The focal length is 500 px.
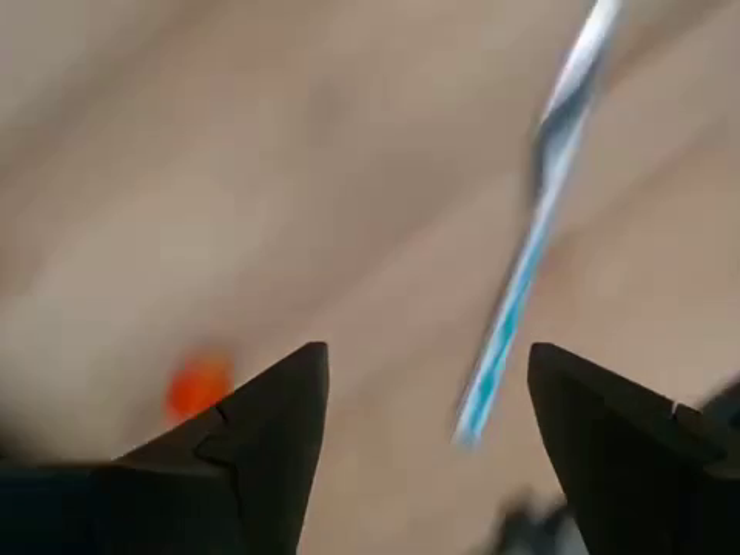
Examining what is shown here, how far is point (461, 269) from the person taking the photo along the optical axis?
0.247m

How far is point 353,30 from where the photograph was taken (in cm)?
20.4

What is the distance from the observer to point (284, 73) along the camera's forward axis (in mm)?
206

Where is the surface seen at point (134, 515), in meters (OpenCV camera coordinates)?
(-0.019, 0.019, 0.040)

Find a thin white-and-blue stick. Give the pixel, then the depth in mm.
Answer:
[529,245], 245 mm

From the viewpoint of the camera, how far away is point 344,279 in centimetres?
24.1

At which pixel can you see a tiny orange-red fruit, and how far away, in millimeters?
(196, 390), 240 millimeters

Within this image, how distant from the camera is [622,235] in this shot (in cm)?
25.4

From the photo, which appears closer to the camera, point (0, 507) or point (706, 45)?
point (0, 507)

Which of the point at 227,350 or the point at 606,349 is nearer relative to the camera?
the point at 227,350

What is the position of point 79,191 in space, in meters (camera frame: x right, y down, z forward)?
(-0.121, -0.036, 0.211)

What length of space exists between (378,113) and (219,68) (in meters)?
0.067

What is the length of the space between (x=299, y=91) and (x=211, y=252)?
0.080 meters

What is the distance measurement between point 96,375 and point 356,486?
0.492ft

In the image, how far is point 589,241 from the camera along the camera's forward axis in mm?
252

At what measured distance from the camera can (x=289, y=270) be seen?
0.773ft

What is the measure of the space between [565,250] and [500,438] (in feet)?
0.382

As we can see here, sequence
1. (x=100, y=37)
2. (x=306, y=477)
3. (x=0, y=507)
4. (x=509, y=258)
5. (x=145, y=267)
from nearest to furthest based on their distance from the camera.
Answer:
(x=0, y=507)
(x=306, y=477)
(x=100, y=37)
(x=145, y=267)
(x=509, y=258)

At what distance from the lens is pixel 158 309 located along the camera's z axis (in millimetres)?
233
